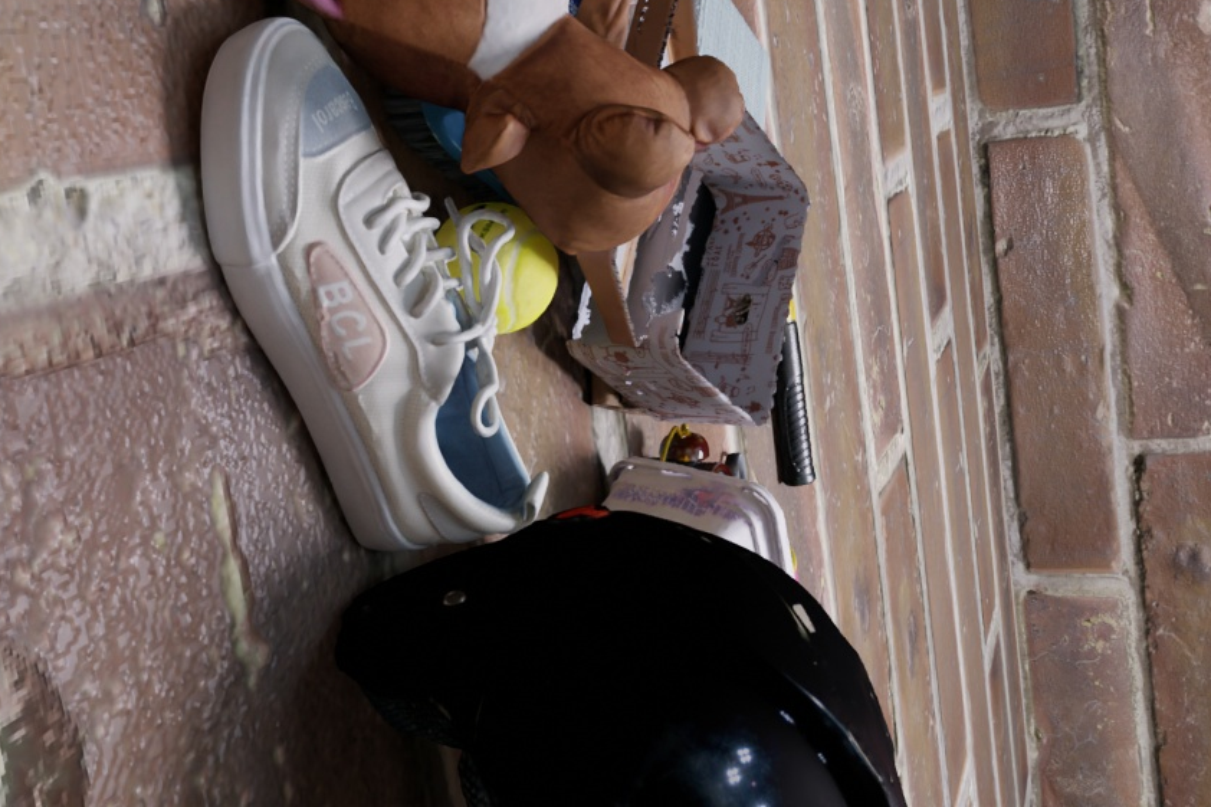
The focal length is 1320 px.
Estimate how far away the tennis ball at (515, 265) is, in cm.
65.2
